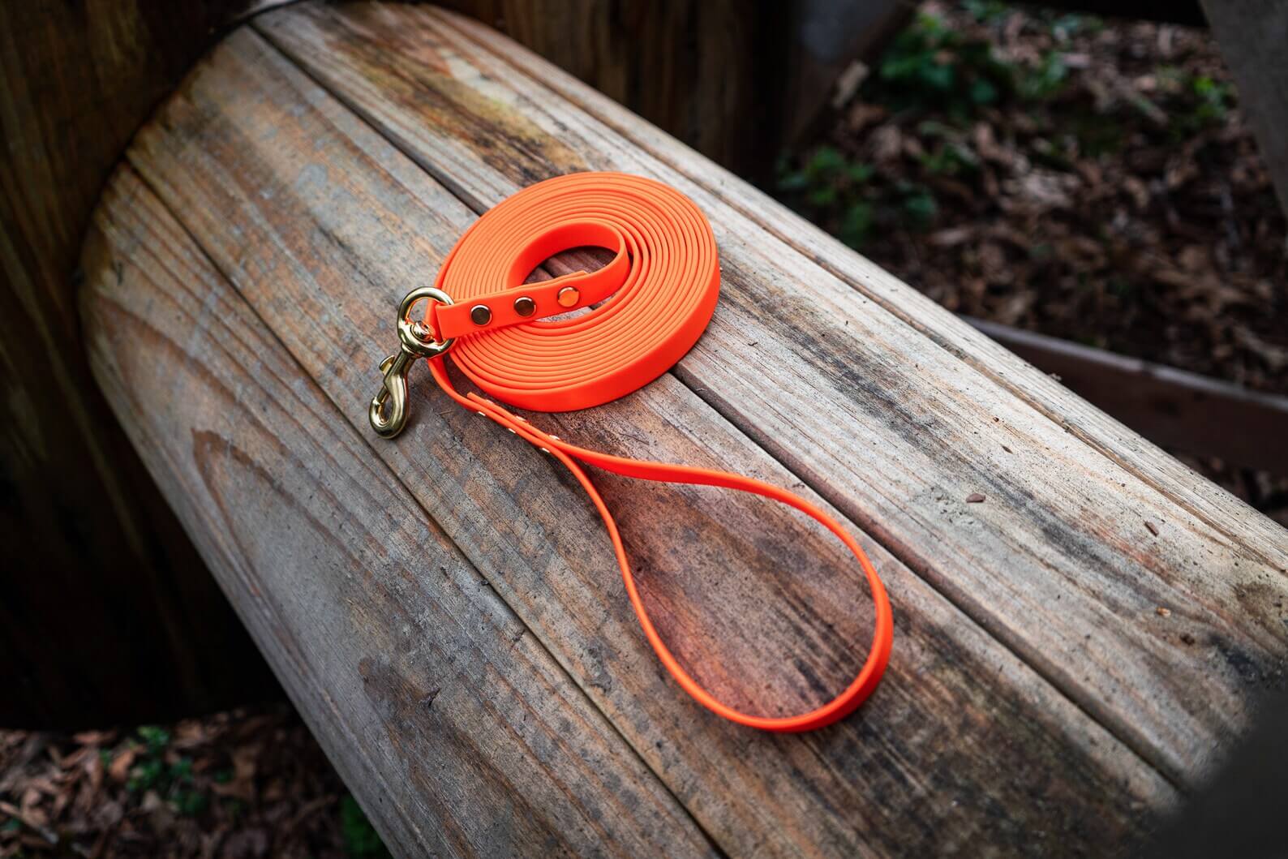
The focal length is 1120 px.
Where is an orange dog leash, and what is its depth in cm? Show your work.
Pixel: (594, 354)
Opposite edges: (490, 212), (853, 710)
Size in pixels = √((853 − 490)² + (710 − 212)²) = 616 px
True size ≈ 27.9 cm
Distance from the camera = focal length × true size / size in pixels = 1120 × 27.9 / 616 = 50.7 cm
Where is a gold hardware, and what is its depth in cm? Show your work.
Pixel: (402, 363)
Opposite edges: (379, 435), (431, 287)
Size in pixels = √((431 − 379)² + (435 − 287)²) = 157 px
True size ≈ 7.0 cm
Distance from the camera = focal length × true size / size in pixels = 1120 × 7.0 / 157 = 49.9 cm
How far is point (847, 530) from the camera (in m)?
0.441
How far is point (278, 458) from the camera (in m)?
0.526
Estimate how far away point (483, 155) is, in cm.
57.8
